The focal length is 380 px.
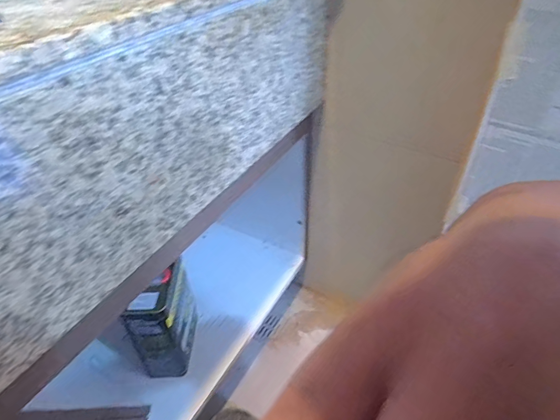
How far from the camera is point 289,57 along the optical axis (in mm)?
622

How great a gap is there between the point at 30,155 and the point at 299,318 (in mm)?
956

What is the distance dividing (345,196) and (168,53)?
2.282 feet

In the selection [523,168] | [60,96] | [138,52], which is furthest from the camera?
[523,168]

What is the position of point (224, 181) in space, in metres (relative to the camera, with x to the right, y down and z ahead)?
(-0.081, -0.043, 0.579)

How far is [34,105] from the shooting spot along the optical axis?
307 millimetres

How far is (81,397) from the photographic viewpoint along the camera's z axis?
828 millimetres

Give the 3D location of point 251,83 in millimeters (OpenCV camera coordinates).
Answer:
(-40, -183, 553)

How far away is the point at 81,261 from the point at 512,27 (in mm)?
582

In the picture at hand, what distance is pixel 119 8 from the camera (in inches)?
14.22

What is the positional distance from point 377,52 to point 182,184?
1.817 feet

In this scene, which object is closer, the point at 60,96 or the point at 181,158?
the point at 60,96

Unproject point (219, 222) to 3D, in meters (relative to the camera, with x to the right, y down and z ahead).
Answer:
(-0.197, 0.042, 1.277)

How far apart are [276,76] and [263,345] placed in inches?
30.95

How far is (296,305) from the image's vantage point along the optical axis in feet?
4.011

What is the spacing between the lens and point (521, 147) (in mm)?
527

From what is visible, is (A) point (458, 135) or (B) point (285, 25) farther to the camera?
(A) point (458, 135)

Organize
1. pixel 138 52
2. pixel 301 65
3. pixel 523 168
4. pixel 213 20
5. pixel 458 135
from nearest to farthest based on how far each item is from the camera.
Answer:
pixel 138 52 < pixel 213 20 < pixel 523 168 < pixel 301 65 < pixel 458 135

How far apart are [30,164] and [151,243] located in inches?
7.10

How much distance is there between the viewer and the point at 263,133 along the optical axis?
24.56 inches

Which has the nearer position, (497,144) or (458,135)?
(497,144)

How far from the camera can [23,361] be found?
0.371 metres

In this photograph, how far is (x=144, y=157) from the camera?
0.420 m
